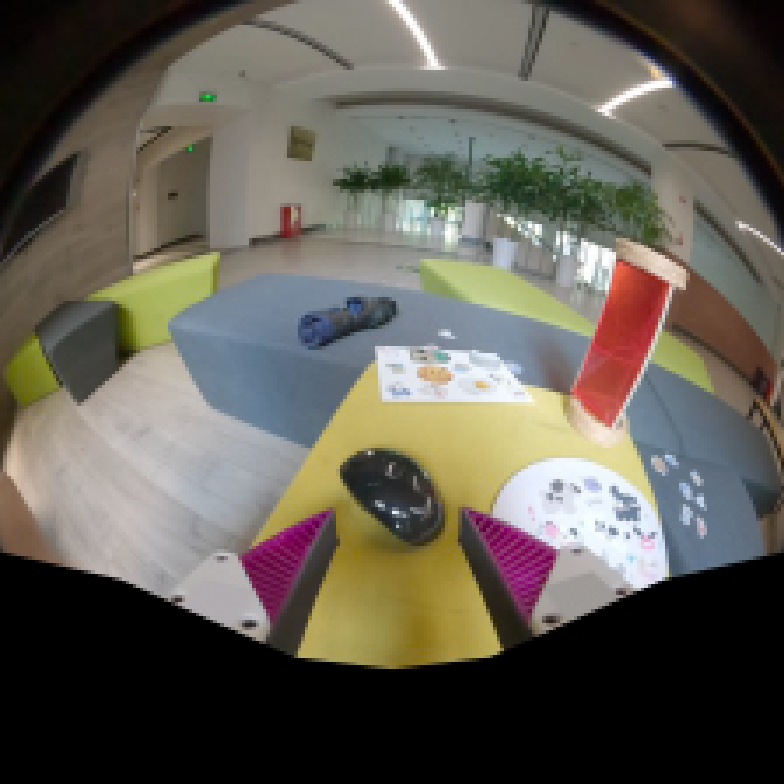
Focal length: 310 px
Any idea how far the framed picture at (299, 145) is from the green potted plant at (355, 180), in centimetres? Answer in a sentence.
The distance from the framed picture at (299, 145) to the green potted plant at (355, 180) is 161.7 cm.
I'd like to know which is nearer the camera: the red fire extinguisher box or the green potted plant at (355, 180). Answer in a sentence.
Between the red fire extinguisher box and the green potted plant at (355, 180), the one more in the foreground is the red fire extinguisher box.
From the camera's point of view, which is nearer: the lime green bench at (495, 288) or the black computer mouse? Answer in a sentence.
The nearer to the camera, of the lime green bench at (495, 288) and the black computer mouse, is the black computer mouse.
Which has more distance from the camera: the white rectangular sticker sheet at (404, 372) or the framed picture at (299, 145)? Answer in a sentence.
Comparing how far the framed picture at (299, 145) and the white rectangular sticker sheet at (404, 372) are from the camera, the farther is the framed picture.
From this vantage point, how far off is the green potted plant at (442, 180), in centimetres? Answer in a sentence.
The camera is separated from the green potted plant at (442, 180) by 487.3 cm.
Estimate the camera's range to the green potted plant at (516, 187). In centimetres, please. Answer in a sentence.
Looking through the camera, the green potted plant at (516, 187) is about 284.5 cm away.
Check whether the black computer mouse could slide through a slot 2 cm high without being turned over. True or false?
False.
